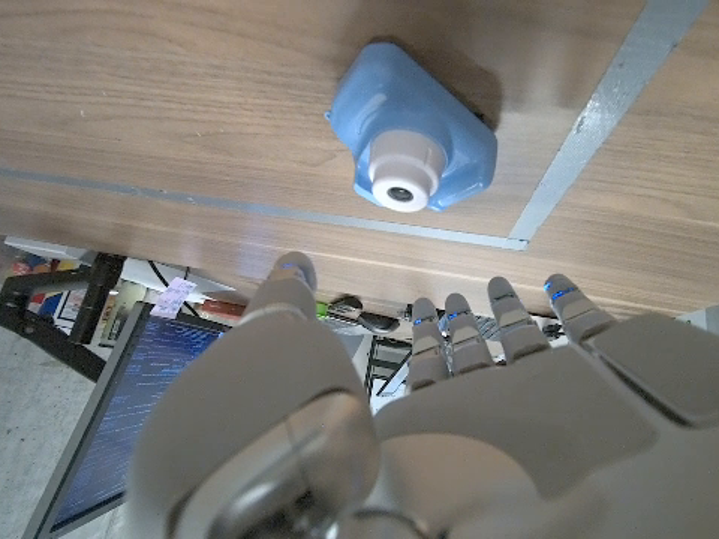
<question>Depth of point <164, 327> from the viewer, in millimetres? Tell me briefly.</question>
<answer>The camera is separated from point <164, 327> by 707 mm.</answer>
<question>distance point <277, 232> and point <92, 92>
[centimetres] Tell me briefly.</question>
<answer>The actual distance between point <277, 232> and point <92, 92> is close to 18.2 cm.</answer>
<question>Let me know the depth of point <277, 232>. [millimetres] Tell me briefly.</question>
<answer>The distance between the lens and point <277, 232> is 385 mm.</answer>
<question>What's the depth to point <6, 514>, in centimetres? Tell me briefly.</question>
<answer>The distance between the lens and point <6, 514> is 114.9 cm.</answer>
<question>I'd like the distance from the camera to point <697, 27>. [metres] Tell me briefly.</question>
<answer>The range from the camera to point <697, 27> is 0.106 m.</answer>
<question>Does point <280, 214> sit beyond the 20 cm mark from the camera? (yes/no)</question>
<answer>yes</answer>
